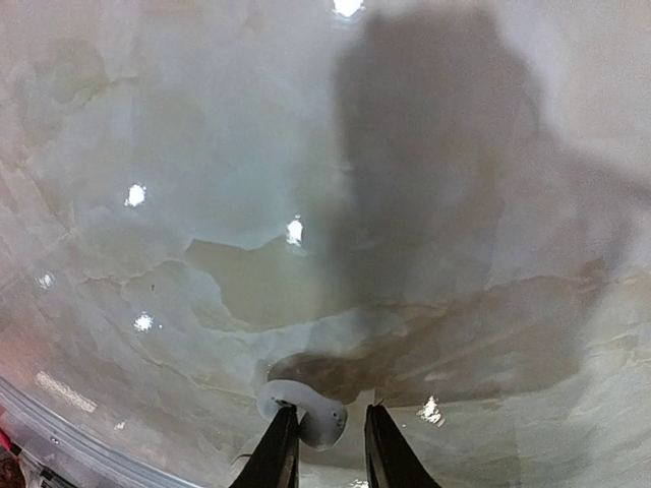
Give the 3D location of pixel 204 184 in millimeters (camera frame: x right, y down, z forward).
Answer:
(-27, -13, 72)

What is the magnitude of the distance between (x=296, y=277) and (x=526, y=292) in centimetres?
5.4

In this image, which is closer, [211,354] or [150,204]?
[150,204]

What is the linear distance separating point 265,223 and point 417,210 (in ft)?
0.105

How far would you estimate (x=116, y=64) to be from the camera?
61 millimetres

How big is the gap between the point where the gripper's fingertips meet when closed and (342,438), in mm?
27

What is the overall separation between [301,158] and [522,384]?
88mm

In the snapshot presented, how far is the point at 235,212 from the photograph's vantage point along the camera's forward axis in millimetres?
75

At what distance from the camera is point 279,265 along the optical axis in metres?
0.079

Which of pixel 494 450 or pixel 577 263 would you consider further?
pixel 494 450

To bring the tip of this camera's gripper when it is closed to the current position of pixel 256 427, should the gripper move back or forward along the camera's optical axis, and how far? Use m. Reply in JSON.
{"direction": "forward", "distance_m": 0.026}

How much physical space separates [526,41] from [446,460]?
0.137 metres

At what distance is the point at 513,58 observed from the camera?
4.9 cm

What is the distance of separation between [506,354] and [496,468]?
0.249 ft

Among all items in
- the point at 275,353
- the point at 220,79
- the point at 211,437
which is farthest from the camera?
the point at 211,437

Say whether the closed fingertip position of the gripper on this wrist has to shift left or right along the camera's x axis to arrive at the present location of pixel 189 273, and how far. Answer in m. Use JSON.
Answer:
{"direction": "left", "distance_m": 0.037}

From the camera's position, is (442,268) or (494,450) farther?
(494,450)

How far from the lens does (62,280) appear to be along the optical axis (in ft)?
0.332

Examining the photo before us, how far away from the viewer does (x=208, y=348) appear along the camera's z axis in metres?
0.100

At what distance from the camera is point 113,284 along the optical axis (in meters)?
0.095

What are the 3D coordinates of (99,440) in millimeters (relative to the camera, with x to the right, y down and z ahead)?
(-170, 148, 191)

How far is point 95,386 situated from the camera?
139 millimetres

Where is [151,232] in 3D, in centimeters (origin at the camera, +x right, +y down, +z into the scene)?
(-4.5, -0.3, 8.2)

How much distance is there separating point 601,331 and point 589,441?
0.071 metres

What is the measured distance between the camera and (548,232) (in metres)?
0.063

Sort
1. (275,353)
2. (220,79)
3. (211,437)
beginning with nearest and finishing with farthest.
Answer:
1. (220,79)
2. (275,353)
3. (211,437)

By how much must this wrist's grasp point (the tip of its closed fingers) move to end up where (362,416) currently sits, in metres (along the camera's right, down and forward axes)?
(0.010, 0.004, 0.010)
